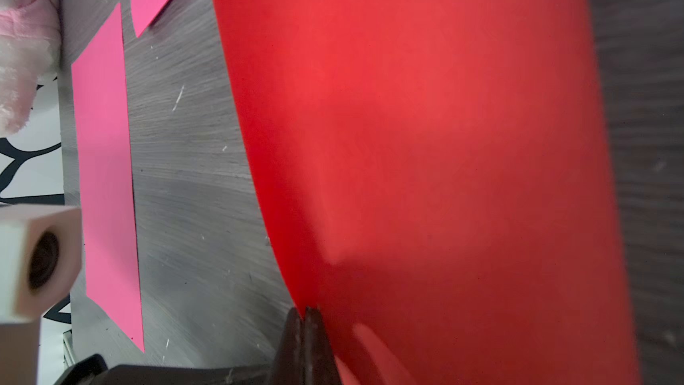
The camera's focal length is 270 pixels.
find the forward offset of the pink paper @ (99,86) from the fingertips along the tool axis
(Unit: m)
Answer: 0.226 m
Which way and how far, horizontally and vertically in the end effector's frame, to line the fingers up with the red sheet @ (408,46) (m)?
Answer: 0.026 m right, 0.083 m up
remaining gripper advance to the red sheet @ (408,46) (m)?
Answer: 0.017 m
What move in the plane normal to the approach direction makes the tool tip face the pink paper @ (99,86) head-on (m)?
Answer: 0.227 m left, 0.033 m up
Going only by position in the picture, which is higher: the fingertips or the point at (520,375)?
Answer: the fingertips
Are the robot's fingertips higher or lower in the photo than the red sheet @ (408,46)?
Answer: lower
